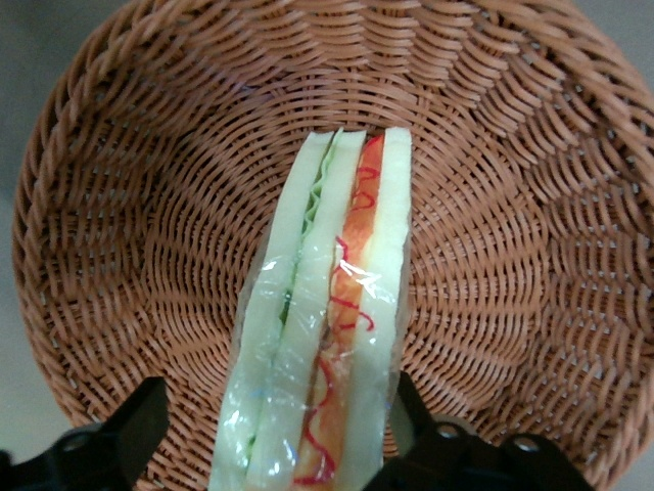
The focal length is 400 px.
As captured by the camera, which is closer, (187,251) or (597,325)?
(597,325)

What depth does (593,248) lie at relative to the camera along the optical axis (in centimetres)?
17.0

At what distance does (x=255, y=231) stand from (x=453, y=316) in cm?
11.0

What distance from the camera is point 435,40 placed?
0.503 ft

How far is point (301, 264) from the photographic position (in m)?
0.14

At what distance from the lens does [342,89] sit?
0.18 meters

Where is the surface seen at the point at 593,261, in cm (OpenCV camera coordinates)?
(11.5, 0.5, 17.2)

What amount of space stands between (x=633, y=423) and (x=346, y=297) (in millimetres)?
135

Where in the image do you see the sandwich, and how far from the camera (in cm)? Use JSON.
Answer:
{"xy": [322, 318], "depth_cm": 12.9}

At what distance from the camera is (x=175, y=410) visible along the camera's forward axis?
230mm

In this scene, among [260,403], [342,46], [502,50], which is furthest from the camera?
[342,46]

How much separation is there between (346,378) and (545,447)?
5.4 centimetres

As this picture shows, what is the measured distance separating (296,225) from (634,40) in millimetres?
172

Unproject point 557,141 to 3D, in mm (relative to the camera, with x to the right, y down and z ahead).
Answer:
(92, -44, 158)

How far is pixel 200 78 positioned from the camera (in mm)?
174

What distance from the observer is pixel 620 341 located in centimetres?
16.7

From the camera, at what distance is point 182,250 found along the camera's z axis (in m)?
0.21

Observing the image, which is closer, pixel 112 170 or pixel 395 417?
pixel 395 417
